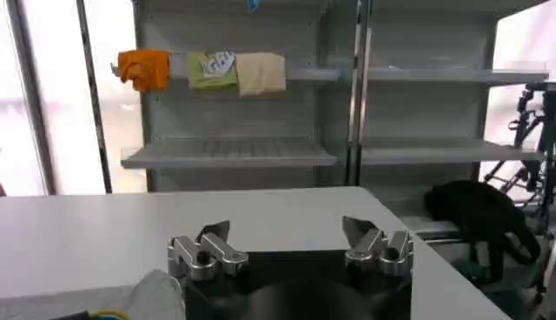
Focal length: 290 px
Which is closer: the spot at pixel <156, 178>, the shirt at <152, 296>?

The shirt at <152, 296>, it seems.

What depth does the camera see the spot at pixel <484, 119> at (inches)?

65.8 inches.

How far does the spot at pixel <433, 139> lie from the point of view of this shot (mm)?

Roughly 1634 millimetres.

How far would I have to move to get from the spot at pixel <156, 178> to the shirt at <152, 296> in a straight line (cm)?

I get 131.6 centimetres.

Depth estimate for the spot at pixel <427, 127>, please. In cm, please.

That's 166.0 centimetres.

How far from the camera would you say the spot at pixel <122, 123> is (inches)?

The depth is 66.3 inches.

